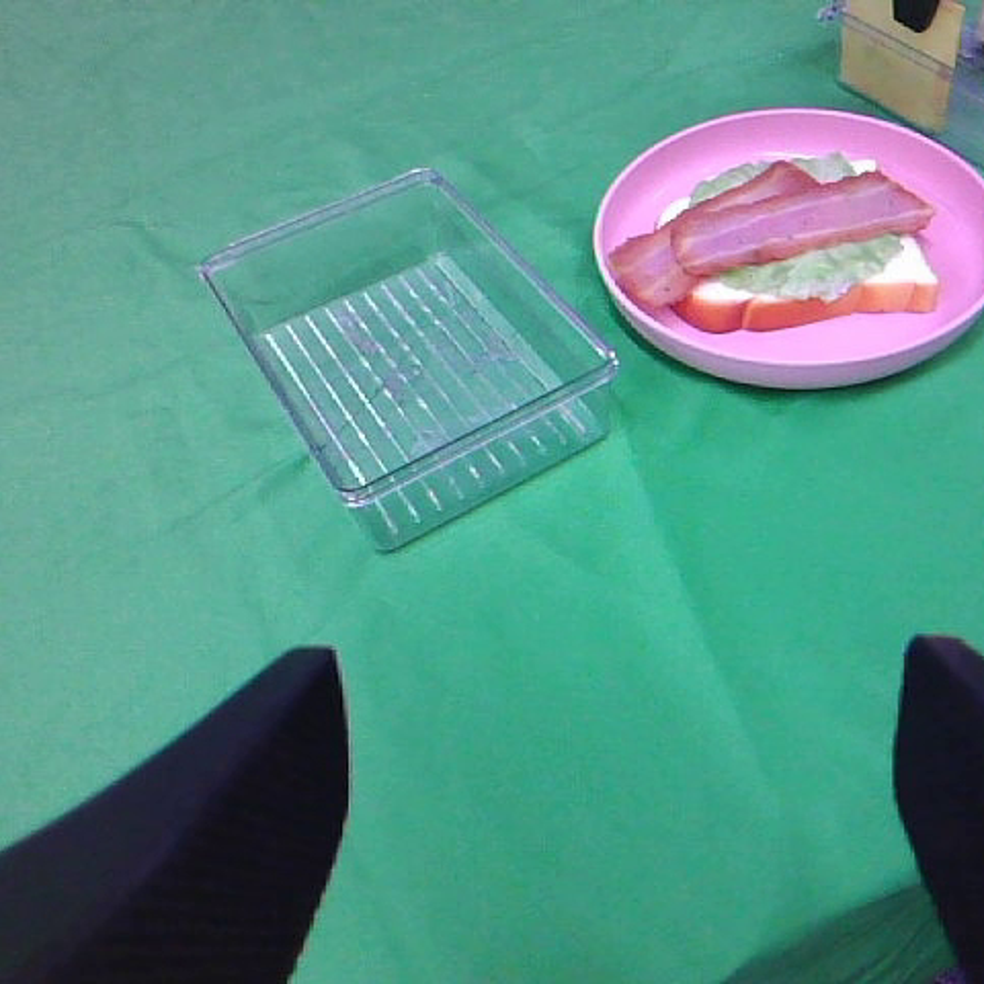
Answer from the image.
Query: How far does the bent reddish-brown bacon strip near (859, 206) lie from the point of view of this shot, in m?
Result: The bent reddish-brown bacon strip near (859, 206) sits about 0.53 m away.
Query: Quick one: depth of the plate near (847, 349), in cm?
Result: Close to 50 cm.
